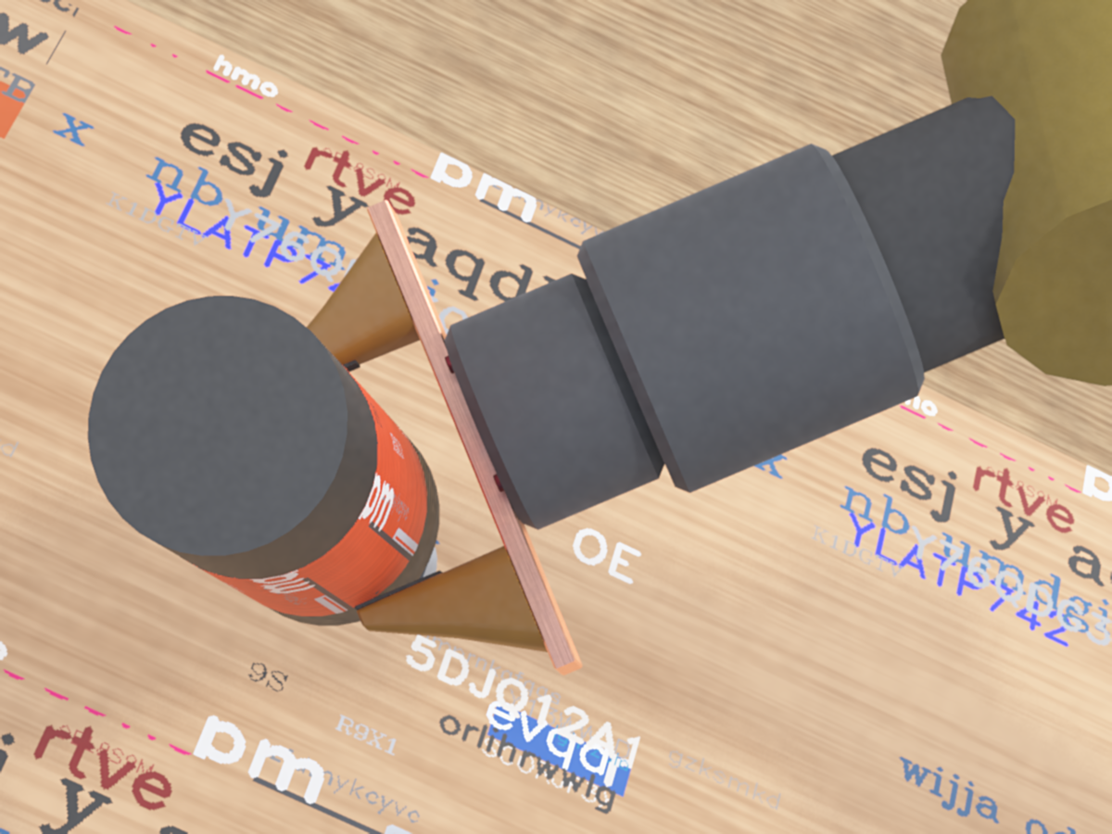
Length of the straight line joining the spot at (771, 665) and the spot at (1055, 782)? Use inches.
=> 5.0 in
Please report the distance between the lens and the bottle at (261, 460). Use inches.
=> 26.1 in
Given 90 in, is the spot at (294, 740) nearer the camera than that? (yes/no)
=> Yes
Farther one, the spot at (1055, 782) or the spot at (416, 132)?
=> The spot at (416, 132)
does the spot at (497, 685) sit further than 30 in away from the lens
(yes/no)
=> Yes
